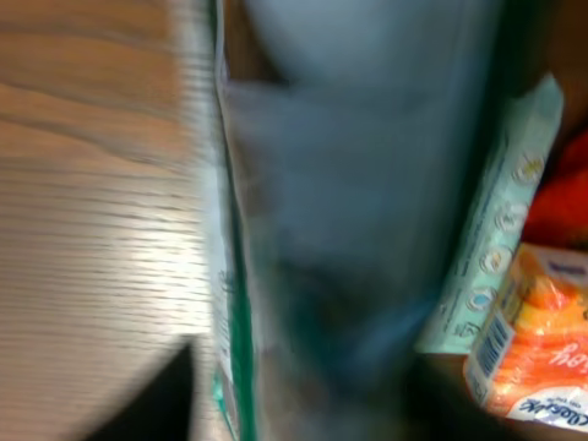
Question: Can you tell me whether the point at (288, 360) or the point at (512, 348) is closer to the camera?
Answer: The point at (512, 348).

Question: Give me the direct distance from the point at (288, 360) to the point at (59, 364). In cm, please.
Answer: 12.6 cm.

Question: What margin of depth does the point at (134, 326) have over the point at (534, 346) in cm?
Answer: 5.0 cm.

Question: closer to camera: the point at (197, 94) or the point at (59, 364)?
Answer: The point at (197, 94).

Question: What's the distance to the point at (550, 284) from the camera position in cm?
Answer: 14.3 cm.

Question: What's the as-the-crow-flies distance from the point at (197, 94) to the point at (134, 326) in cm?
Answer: 12.0 cm.

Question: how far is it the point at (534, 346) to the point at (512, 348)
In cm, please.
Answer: 0.8 cm.

